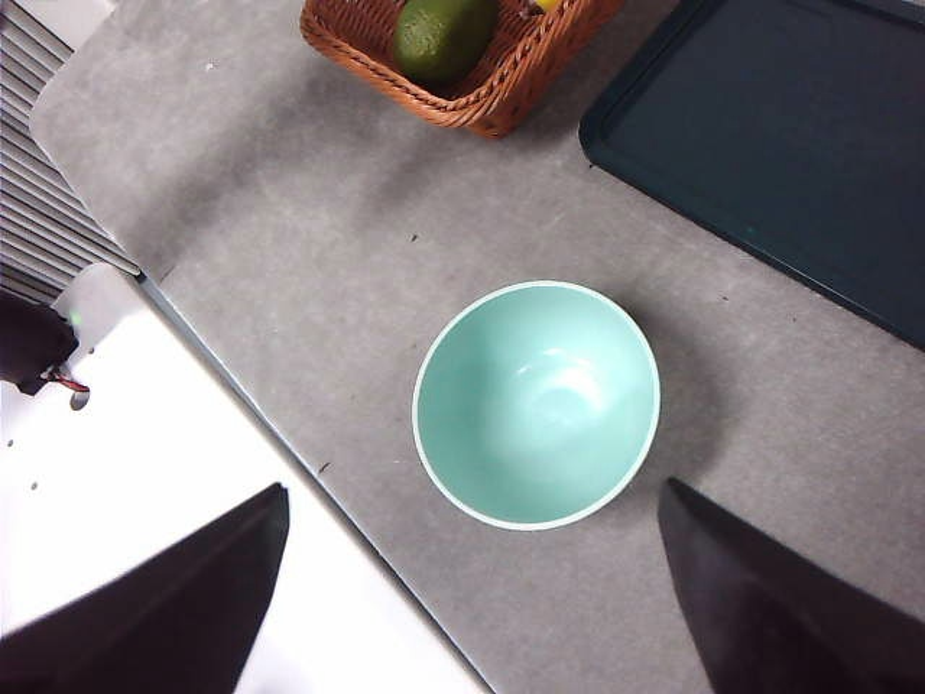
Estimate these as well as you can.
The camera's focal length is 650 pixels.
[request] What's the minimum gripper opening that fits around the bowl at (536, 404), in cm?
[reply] 11.7 cm.
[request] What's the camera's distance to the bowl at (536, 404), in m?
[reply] 0.357 m.
